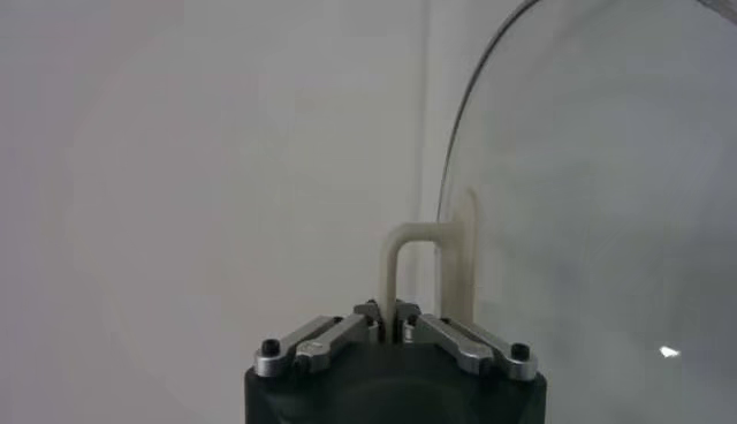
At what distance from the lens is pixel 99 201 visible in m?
0.532

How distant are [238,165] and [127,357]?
12.91 inches

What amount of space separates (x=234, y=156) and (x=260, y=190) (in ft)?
0.200

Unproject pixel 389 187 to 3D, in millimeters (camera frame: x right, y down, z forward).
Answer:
(31, -45, 554)

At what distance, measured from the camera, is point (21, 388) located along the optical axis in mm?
550

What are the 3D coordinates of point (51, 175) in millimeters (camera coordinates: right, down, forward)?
(-443, -59, 525)

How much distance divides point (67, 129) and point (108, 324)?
28.1 centimetres

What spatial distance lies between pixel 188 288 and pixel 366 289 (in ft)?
0.852

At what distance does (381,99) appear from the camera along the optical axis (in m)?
0.544

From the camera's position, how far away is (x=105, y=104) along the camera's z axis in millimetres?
521

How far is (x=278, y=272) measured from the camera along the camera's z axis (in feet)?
1.821

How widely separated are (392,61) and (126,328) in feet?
1.791

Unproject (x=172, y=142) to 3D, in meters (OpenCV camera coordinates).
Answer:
(-0.276, -0.107, 0.531)

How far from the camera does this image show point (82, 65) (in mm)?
515

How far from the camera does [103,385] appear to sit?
555mm

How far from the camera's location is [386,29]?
21.15 inches

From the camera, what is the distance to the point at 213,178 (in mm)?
539

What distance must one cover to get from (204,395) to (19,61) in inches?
20.86
